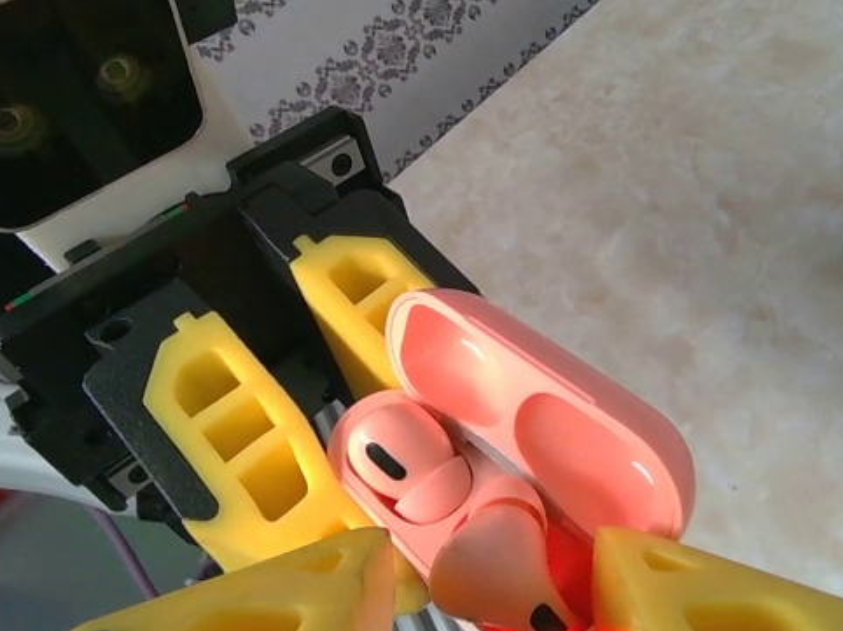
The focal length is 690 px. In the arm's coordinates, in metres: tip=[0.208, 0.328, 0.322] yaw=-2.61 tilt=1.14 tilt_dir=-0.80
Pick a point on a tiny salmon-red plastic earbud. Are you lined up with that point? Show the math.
Tiny salmon-red plastic earbud: pixel (397, 450)
Going straight down, the gripper lands at: (494, 560)
Gap right in the picture ~ -0.015 m
Gap up in the picture ~ 0.018 m
Picture right, in the arm's axes = (cos(yaw), sin(yaw)) = (cos(-2.61), sin(-2.61)) = (-0.862, -0.507)
Picture up, in the arm's axes = (-sin(yaw), cos(yaw)) = (0.507, -0.862)
Move = gap right * picture right + gap up * picture up = -0.015 * (-0.862, -0.507) + 0.018 * (0.507, -0.862) = (0.022, -0.008) m
Target = tip + move = (0.208, 0.328) + (0.022, -0.008) = (0.230, 0.320) m
Distance to move = sqrt(0.022**2 + (-0.008)**2) = 0.023 m
Lined up (within 0.02 m)? 0.023 >= 0.02, so no
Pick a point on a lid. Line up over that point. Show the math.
Lid: pixel (600, 451)
Going straight down, the gripper lands at: (494, 560)
Gap right in the picture ~ 0.016 m
Gap up in the picture ~ 0.014 m
Picture right, in the arm's axes = (cos(yaw), sin(yaw)) = (cos(-2.61), sin(-2.61)) = (-0.862, -0.507)
Picture up, in the arm's axes = (-sin(yaw), cos(yaw)) = (0.507, -0.862)
Move = gap right * picture right + gap up * picture up = 0.016 * (-0.862, -0.507) + 0.014 * (0.507, -0.862) = (-0.007, -0.020) m
Target = tip + move = (0.208, 0.328) + (-0.007, -0.020) = (0.201, 0.308) m
Distance to move = sqrt((-0.007)**2 + (-0.020)**2) = 0.021 m
Lined up before the move (within 0.02 m)? 0.021 >= 0.02, so no
